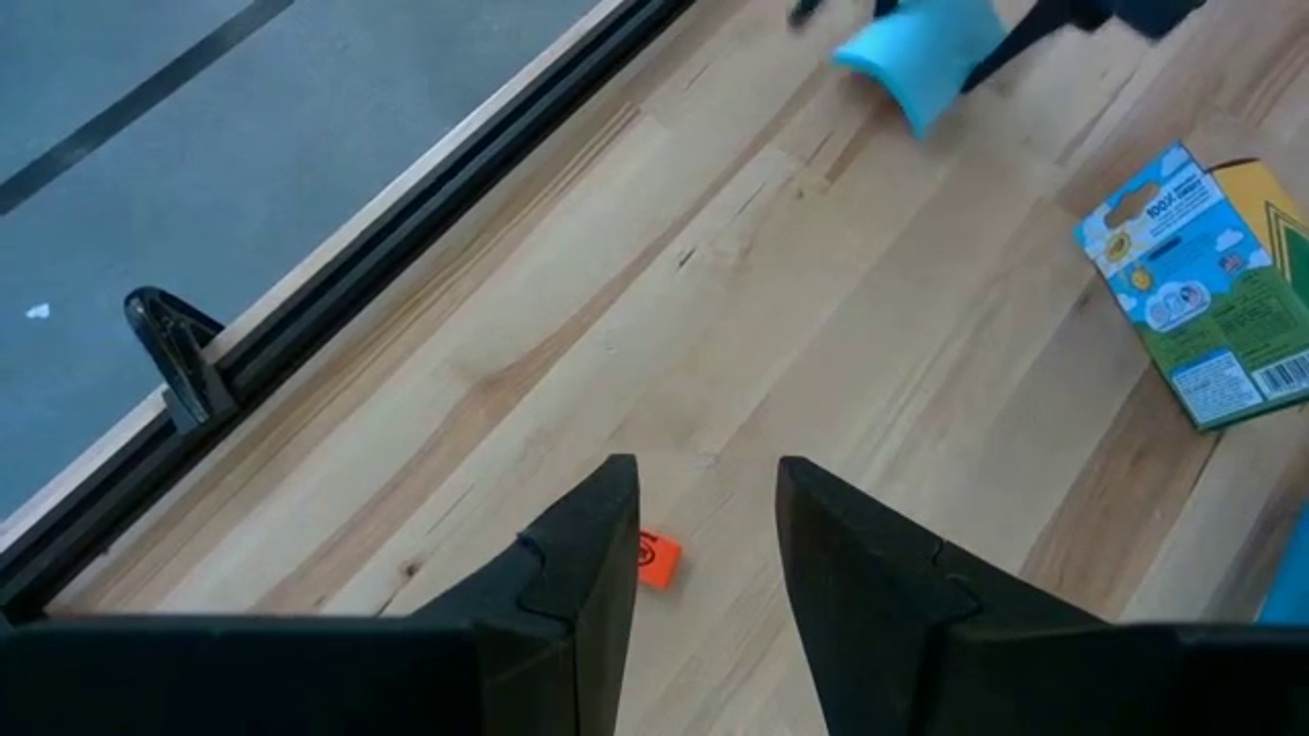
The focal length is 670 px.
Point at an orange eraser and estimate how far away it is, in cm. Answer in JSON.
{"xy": [661, 550], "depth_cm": 29.6}
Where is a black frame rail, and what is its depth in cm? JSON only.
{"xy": [93, 514], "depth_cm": 29.6}
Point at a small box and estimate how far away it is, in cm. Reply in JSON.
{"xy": [1193, 238], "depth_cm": 29.3}
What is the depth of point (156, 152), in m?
1.498
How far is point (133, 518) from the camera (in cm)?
30.5
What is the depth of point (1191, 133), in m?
0.379
